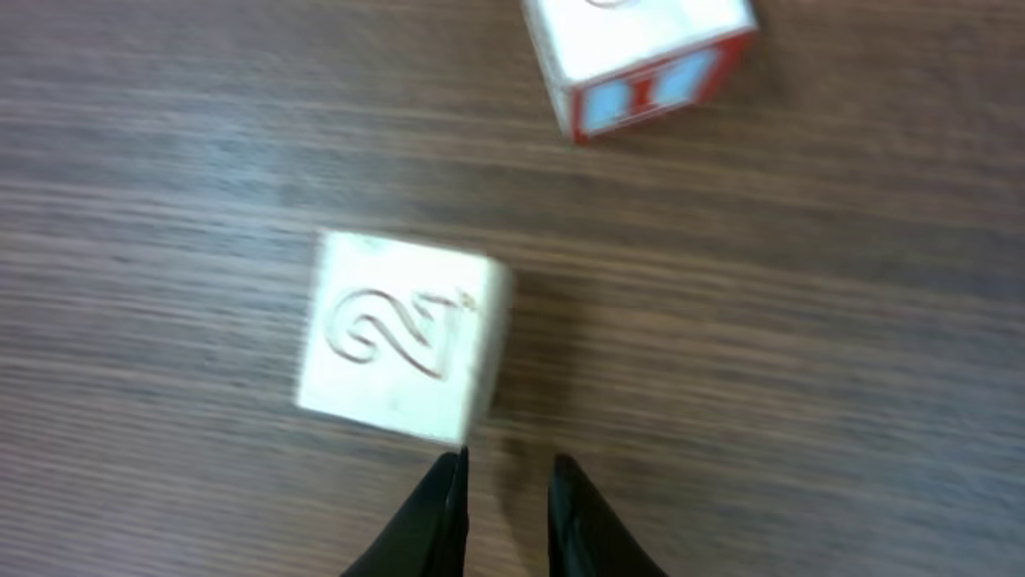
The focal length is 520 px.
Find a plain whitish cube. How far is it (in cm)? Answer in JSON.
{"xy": [410, 298], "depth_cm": 8.3}
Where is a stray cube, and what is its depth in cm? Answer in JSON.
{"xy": [638, 56], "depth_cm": 8.0}
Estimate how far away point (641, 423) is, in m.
0.107
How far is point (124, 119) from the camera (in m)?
0.123
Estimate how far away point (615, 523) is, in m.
0.067
